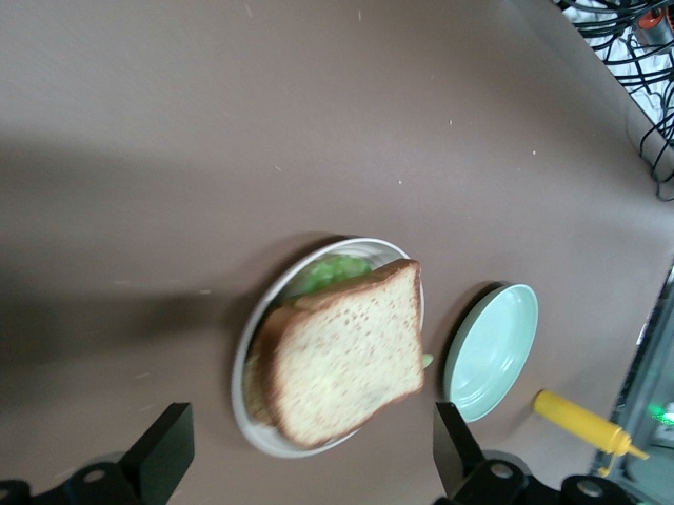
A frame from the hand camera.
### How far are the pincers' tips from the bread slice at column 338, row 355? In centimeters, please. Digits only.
12.6

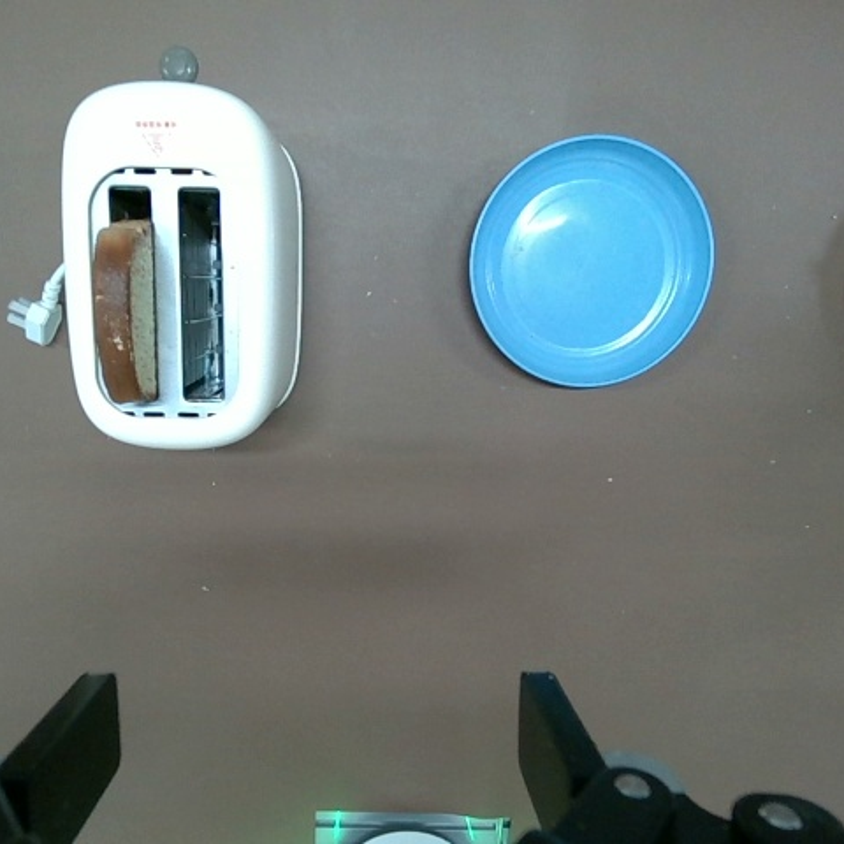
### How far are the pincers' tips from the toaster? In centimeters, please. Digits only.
33.8

